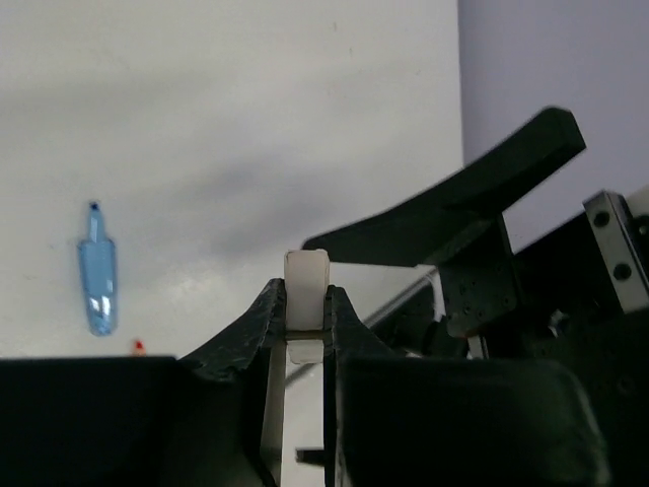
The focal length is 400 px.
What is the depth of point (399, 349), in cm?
64.4
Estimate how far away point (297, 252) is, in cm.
13.8
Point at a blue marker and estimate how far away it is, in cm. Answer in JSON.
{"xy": [97, 249], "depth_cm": 32.5}
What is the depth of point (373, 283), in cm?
60.6
